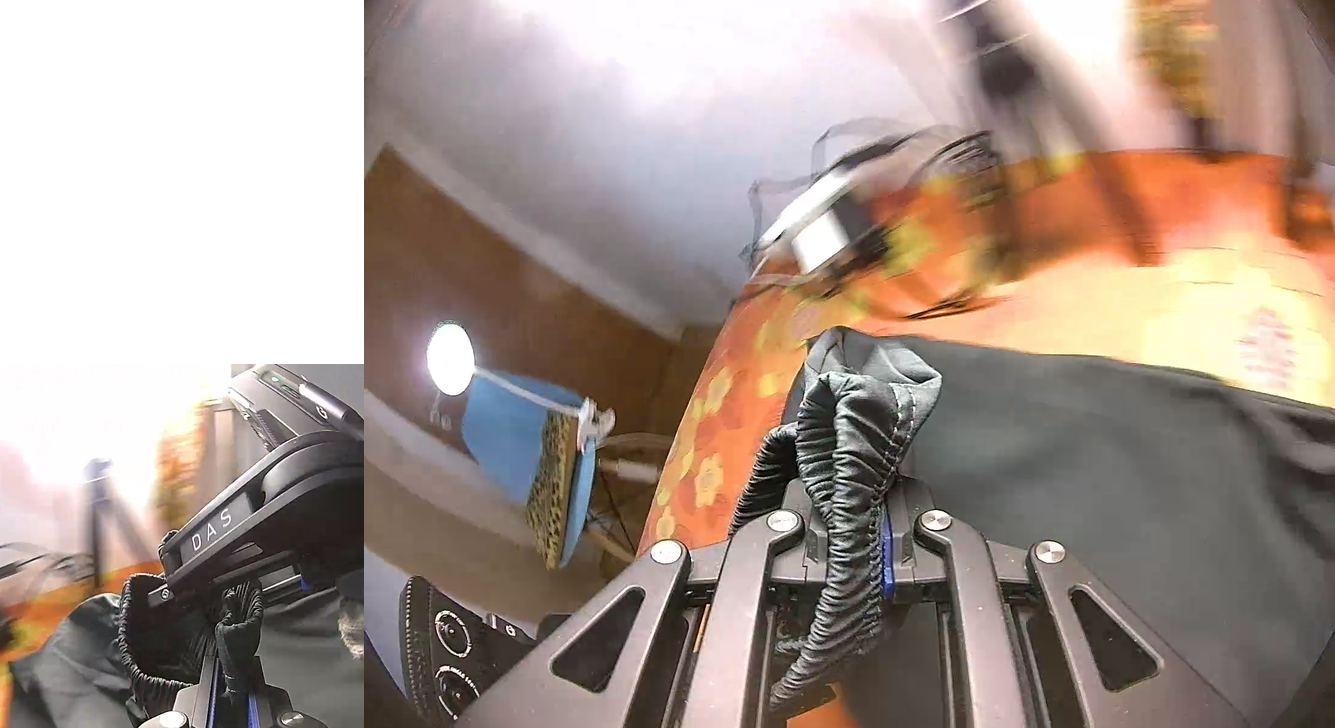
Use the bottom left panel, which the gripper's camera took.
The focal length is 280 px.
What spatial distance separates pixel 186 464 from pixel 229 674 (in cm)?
33.8

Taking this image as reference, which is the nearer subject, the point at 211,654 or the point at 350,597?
the point at 350,597

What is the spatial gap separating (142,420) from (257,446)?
0.175 meters

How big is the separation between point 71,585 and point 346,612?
43.4 cm

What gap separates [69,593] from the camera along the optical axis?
0.420m

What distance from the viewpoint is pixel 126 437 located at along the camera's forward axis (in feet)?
1.238

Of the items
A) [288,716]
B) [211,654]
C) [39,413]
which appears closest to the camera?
[288,716]

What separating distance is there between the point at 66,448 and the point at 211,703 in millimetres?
378

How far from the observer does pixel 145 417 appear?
0.369 meters

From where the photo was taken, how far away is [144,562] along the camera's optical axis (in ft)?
1.554

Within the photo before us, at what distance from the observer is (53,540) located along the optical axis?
39.7 cm

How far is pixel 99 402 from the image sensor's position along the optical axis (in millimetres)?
349

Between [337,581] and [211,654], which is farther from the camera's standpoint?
[211,654]

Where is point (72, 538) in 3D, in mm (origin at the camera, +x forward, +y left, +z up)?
(410, 168, 16)

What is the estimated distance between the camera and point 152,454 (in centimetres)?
39.6

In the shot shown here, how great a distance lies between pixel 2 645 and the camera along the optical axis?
1.054 feet

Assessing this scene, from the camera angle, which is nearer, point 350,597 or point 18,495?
point 350,597

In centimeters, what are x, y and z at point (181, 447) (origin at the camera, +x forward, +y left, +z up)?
(38.1, 0.5, 13.8)

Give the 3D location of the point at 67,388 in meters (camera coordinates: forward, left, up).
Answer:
(0.330, 0.168, 0.224)

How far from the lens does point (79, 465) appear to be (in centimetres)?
37.5

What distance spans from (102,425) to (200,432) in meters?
0.137

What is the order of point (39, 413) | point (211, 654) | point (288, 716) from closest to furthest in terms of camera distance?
point (288, 716) < point (211, 654) < point (39, 413)

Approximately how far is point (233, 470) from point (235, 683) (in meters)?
0.372
